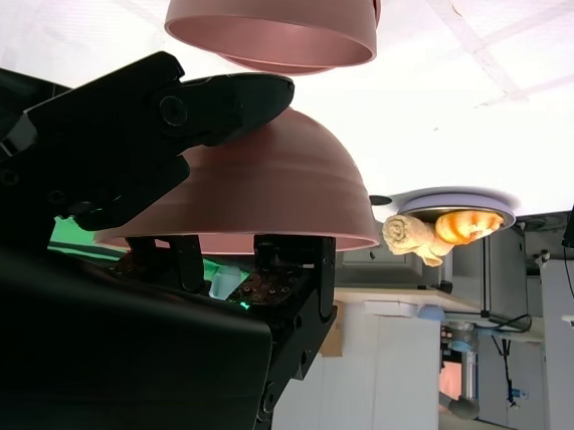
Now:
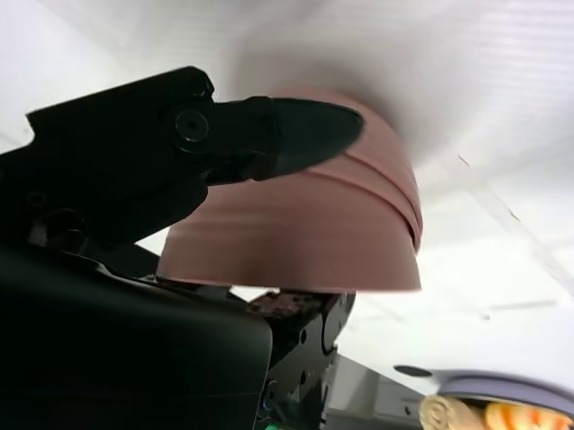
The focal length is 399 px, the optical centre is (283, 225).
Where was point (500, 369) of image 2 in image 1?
[447, 183]
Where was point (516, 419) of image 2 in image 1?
[459, 223]
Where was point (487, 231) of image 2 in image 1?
[434, 33]
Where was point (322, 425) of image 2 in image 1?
hidden
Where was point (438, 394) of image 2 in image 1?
[397, 214]
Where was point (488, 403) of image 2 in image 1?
[437, 216]
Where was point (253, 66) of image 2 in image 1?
out of view
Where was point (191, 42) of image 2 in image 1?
out of view
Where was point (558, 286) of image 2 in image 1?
[493, 85]
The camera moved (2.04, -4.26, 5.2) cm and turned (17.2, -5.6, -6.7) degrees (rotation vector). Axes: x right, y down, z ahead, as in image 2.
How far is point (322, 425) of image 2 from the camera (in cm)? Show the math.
Match in image 1: hidden, so can't triangulate
Depth by eye ≈ 100.2 cm
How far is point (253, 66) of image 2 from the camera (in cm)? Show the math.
Match in image 1: out of view, so can't triangulate
Depth by eye ≈ 20.4 cm
